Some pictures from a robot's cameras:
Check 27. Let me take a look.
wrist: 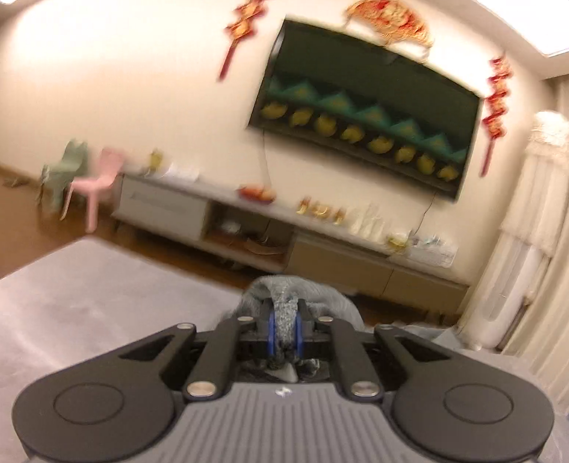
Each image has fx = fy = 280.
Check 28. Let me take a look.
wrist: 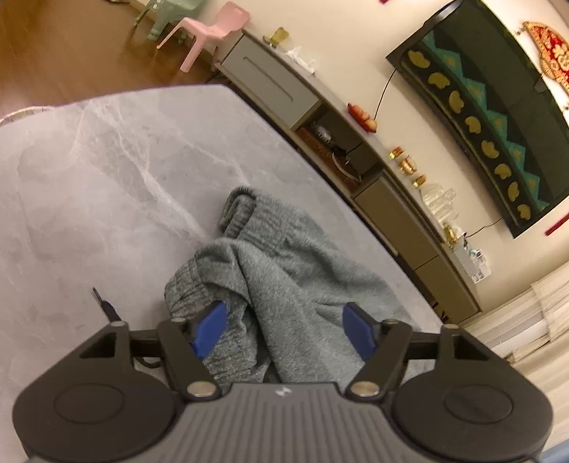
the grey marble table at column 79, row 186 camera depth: 0.20 metres.
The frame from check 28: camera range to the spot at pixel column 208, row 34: 1.36 metres.
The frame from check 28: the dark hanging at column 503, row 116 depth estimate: 1.11 metres.
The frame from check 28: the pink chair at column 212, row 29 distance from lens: 1.44 metres.
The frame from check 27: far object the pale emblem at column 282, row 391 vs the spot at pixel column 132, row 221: The spot at pixel column 132, row 221.
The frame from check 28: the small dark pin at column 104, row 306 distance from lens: 0.16 metres.
